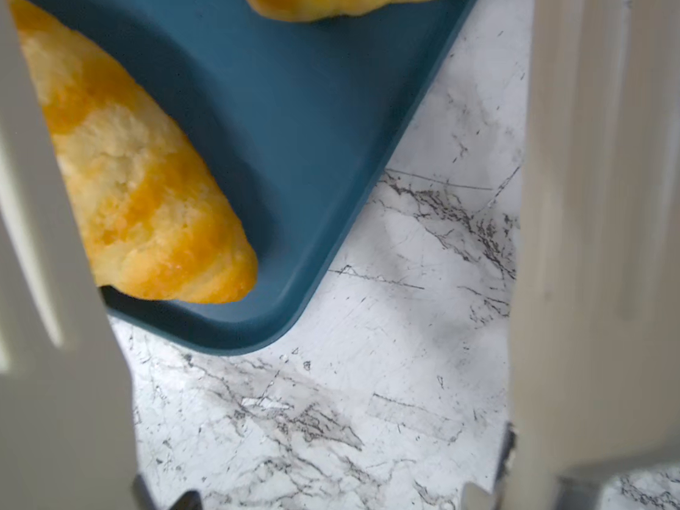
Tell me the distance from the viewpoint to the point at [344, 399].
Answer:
20.3 cm.
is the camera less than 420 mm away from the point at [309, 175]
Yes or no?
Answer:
Yes.
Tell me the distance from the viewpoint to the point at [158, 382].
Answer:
18.5 cm.
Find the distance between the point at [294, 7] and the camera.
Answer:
14.0 cm.
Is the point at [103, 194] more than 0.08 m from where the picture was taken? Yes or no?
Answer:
Yes.
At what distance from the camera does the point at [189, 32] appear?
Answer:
15.5 cm.
